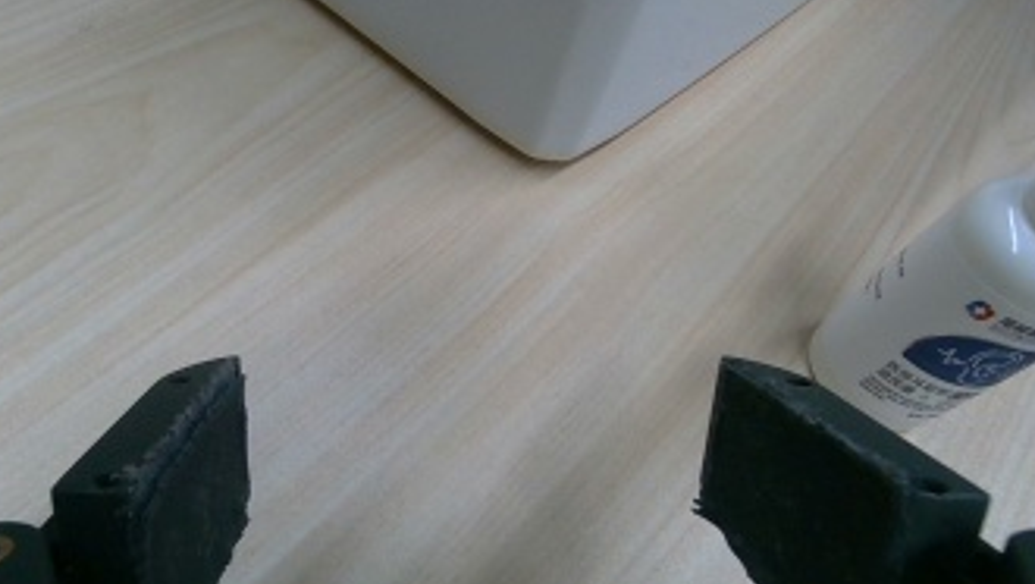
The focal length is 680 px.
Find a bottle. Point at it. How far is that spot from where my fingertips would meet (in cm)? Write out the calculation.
Where the fingertips would meet: pixel (475, 400), depth ≈ 11.4 cm
Bottle: pixel (958, 315), depth ≈ 12.3 cm
Ahead = object depth - fingertip depth = 12.3 - 11.4 = 0.9 cm
Right of the fingertips ≈ 8.9 cm
Down from the fingertips ≈ -1.5 cm
Total distance = sqrt(ahead^2 + right^2 + down^2) = sqrt(0.9^2 + 8.9^2 + (-1.5)^2) = 9.1 cm
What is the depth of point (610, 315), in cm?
16.2
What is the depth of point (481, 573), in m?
0.129
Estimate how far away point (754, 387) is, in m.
0.089
